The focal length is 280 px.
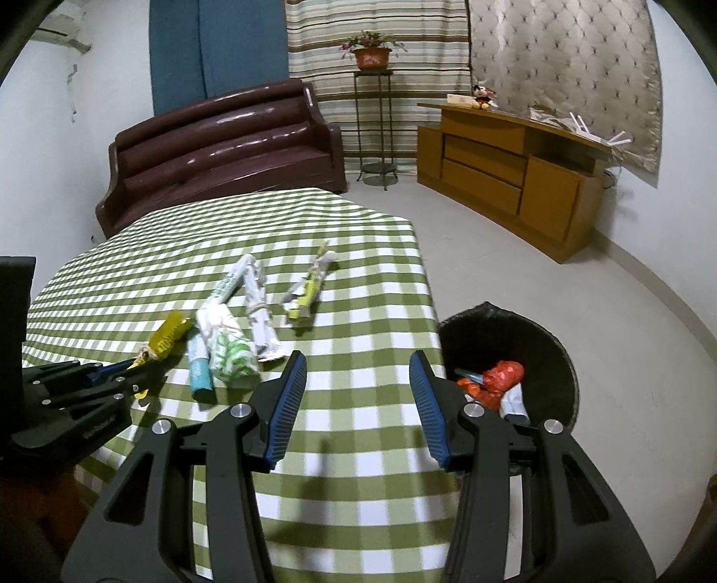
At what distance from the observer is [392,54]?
150.9 centimetres

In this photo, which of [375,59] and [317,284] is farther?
[375,59]

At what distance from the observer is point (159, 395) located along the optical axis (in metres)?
0.155

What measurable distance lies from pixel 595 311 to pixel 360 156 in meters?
1.907

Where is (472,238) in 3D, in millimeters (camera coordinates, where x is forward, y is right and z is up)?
(1338, 591, 272)

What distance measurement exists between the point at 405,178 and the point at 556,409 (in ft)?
6.953

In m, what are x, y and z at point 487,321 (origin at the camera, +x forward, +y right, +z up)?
(0.330, 0.166, -0.039)

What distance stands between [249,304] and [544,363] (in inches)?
13.63

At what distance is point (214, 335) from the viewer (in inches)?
6.45

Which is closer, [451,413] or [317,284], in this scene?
[451,413]

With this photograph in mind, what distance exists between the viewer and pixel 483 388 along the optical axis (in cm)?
32.8

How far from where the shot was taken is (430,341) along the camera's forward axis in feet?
0.581

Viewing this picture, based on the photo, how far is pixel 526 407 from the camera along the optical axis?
11.31 inches

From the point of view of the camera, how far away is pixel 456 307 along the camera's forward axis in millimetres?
990

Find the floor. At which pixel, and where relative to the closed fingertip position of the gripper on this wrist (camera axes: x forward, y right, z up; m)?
(493, 250), offset (1.120, 0.661, 0.236)

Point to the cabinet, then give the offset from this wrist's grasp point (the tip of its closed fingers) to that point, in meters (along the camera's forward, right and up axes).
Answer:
[515, 179], offset (1.055, 0.804, 0.615)

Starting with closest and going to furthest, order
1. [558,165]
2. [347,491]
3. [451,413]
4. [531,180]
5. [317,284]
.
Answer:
1. [451,413]
2. [347,491]
3. [317,284]
4. [558,165]
5. [531,180]

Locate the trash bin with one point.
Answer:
[556, 354]

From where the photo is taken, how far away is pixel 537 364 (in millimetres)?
301

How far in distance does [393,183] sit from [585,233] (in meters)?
1.410
